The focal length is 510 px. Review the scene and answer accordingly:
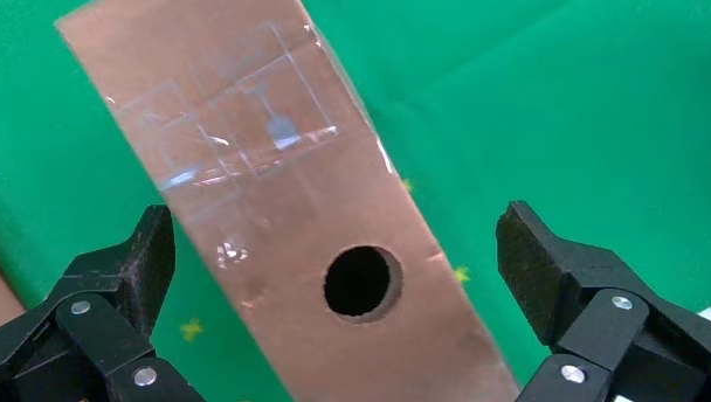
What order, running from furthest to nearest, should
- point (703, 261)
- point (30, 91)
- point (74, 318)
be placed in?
point (703, 261) → point (30, 91) → point (74, 318)

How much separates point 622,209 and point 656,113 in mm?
76

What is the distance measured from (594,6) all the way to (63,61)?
1.202ft

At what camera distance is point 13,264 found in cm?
32.6

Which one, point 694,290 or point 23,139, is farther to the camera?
point 694,290

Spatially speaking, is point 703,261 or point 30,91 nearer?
point 30,91

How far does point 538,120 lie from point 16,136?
0.362 m

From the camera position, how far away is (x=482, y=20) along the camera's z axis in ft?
1.188

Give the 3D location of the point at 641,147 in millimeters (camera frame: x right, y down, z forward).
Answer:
(214, -40, 406)

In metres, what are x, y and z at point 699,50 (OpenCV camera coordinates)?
(0.254, -0.112, 0.402)

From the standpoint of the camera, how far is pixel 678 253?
431 mm

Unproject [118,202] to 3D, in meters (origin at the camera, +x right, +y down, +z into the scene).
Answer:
(-0.162, 0.001, 0.332)

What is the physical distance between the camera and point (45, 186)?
32.0cm

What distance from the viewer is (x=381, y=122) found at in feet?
1.190

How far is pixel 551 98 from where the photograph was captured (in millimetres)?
383

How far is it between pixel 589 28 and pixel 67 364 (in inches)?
15.46

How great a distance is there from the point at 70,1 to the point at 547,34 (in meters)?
0.323

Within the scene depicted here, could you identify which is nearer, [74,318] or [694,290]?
[74,318]

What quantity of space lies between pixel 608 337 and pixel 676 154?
37.6cm

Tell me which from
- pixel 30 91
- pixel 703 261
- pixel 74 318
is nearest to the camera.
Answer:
pixel 74 318

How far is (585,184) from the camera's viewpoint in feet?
1.318

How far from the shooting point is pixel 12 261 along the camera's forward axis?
32.5 cm

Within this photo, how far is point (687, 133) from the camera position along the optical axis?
0.412 m
